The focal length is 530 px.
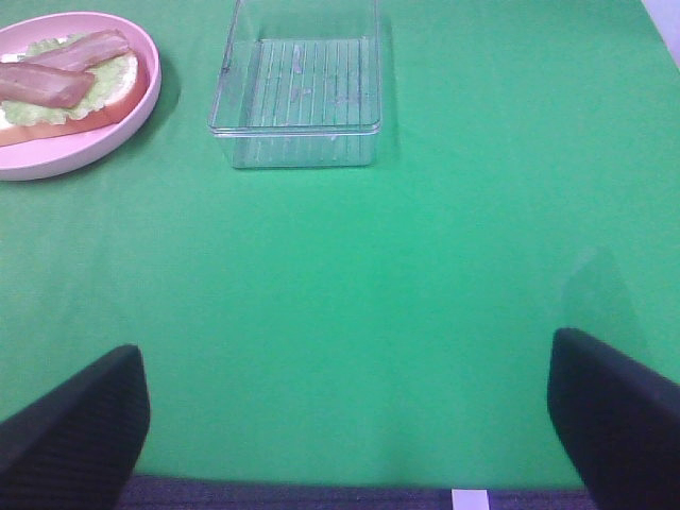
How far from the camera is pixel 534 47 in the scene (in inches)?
19.91

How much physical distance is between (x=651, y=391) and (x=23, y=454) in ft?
0.320

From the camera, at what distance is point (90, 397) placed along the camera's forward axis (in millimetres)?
95

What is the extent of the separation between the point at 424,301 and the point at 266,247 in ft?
0.399

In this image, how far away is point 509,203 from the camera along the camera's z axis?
1.325 feet

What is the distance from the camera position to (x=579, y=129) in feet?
1.454

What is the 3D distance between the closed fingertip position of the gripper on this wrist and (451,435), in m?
0.219

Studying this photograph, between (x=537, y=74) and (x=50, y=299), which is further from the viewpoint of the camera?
(x=537, y=74)

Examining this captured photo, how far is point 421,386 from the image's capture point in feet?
1.077

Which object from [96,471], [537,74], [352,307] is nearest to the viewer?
[96,471]

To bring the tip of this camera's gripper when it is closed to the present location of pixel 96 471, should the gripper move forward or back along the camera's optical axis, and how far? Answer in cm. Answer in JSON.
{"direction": "back", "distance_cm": 2.4}

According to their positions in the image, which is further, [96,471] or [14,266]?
[14,266]

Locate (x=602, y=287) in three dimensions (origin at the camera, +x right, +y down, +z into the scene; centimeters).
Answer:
(17.7, 3.4, 36.0)

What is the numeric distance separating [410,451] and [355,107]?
28.9cm

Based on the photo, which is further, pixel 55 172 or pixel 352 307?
pixel 55 172

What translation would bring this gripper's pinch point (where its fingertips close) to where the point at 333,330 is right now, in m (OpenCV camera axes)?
(-0.005, 0.031, 0.231)

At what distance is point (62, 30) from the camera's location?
526mm

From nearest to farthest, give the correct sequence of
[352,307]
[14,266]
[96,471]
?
[96,471]
[352,307]
[14,266]

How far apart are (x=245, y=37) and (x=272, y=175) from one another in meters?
0.185

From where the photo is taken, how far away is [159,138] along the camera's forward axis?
1.506ft

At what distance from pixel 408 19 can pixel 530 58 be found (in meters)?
0.128

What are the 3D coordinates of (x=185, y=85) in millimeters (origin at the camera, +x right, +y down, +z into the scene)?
(-144, -140, 497)

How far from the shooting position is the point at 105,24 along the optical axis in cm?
51.7

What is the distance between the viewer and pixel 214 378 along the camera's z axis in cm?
33.7

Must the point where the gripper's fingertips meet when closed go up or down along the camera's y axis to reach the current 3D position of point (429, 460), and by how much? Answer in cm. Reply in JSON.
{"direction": "down", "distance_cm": 9.7}

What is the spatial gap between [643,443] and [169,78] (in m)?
0.501

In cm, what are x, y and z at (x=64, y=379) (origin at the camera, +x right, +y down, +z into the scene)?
(-17.5, 9.1, 34.1)
